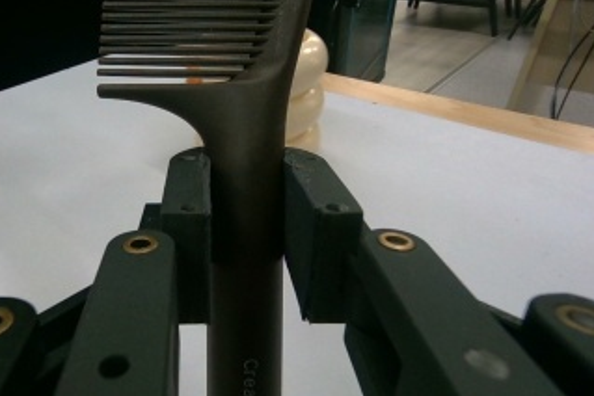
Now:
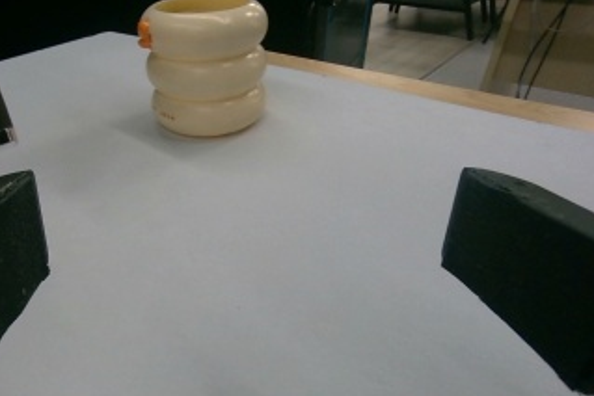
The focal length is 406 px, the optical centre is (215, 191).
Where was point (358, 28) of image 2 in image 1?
[379, 27]
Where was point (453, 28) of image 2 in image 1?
[475, 24]
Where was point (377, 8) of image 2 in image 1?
[397, 5]
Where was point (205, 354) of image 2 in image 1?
out of view
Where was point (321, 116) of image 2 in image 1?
[379, 153]
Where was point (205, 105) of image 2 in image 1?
hidden
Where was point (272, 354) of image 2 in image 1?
out of view
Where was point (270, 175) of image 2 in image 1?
hidden
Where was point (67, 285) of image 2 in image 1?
hidden
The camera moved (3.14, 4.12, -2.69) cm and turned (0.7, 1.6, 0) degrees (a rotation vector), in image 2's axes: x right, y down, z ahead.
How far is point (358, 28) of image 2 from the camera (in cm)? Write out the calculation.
In image 1: (379, 27)
Lens distortion: small
Without the rotation = (379, 27) rotated by (-0.7, -1.6, 0) degrees = (365, 34)
Disparity in x = 365 - 358 = 7 px, too small to triangulate
Estimated depth ≈ 189.0 cm
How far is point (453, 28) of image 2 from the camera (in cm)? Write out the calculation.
In image 1: (475, 24)
Lens distortion: small
Without the rotation = (475, 24) rotated by (-0.7, -1.6, 0) degrees = (458, 33)
Disparity in x = 458 - 453 = 5 px, too small to triangulate
Estimated depth ≈ 314.4 cm
